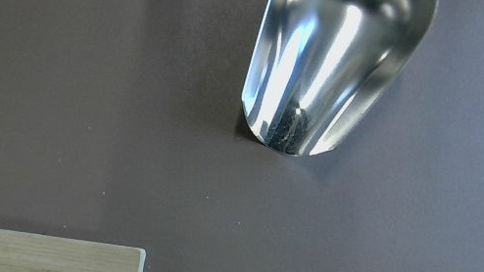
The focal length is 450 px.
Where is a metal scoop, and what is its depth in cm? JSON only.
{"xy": [335, 52], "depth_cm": 29.1}
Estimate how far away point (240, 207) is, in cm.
29.8
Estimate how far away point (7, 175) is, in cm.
29.4
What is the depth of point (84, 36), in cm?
30.6
